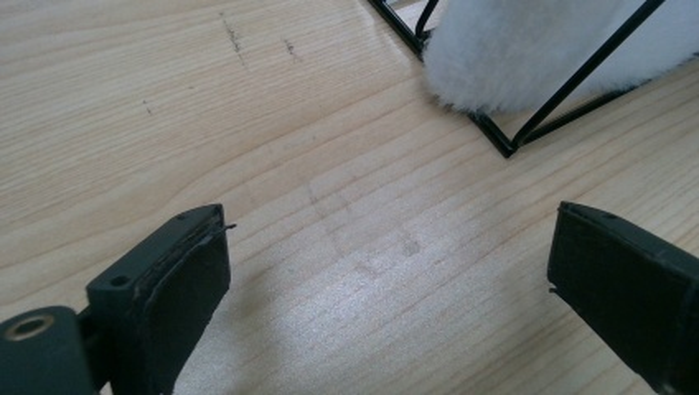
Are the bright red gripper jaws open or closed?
The jaws are open, but they are black rather than bright red.
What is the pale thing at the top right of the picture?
A white fluffy item, perhaps a plush
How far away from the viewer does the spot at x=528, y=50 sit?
110 mm
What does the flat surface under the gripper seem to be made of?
Wood or wood-look laminate
